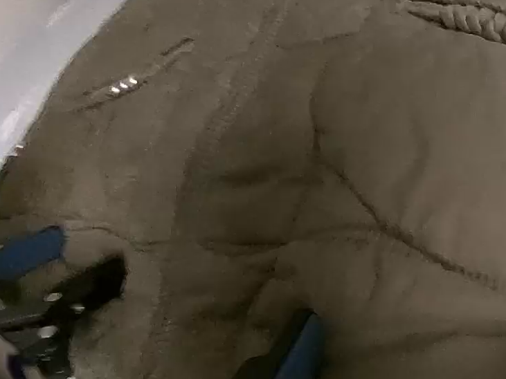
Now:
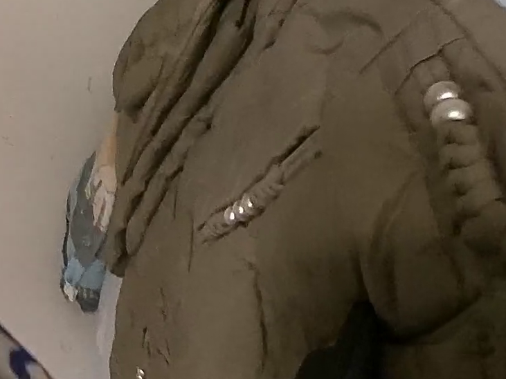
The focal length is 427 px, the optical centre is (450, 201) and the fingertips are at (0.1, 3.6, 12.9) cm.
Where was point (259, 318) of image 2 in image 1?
out of view
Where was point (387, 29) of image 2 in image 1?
out of view
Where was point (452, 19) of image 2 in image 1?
out of view
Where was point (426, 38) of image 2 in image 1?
out of view
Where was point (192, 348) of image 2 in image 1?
[322, 113]
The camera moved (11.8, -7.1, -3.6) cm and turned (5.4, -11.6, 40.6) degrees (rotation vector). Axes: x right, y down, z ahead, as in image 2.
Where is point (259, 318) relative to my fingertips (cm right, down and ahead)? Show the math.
Match in image 1: out of view, so can't triangulate
Estimated depth ≈ 14.8 cm
Right of the camera ≈ -7.3 cm
Down from the camera ≈ 4.5 cm
Offset = (right, down, depth) - fingertips = (-7.3, 4.5, 14.8) - (0.1, 3.6, 12.9) = (-7.4, 0.9, 1.9) cm
Between the fingers? no
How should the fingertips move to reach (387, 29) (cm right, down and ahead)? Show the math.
Match in image 1: out of view, so can't triangulate
Estimated depth ≈ 14.8 cm
Right of the camera ≈ -2.3 cm
Down from the camera ≈ -6.4 cm
Offset = (right, down, depth) - fingertips = (-2.3, -6.4, 14.8) - (0.1, 3.6, 12.9) = (-2.4, -10.0, 1.9) cm
Between the fingers? no
